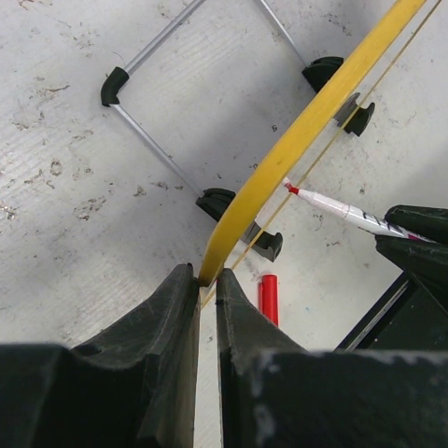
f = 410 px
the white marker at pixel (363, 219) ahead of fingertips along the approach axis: 63 mm
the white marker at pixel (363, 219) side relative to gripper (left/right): Right
